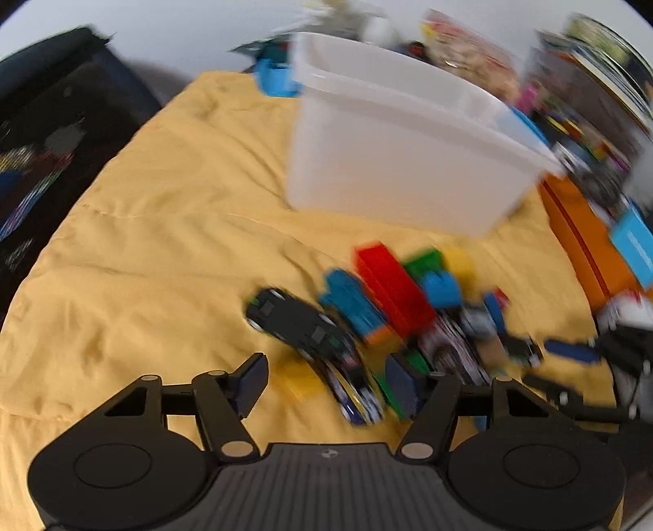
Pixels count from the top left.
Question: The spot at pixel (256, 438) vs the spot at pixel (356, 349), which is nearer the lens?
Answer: The spot at pixel (256, 438)

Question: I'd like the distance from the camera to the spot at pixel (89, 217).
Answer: 7.8in

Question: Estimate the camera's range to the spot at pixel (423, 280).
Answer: 8.0in

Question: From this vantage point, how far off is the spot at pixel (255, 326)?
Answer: 7.2in

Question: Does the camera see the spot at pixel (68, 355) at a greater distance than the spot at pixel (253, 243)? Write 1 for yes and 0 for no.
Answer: 0

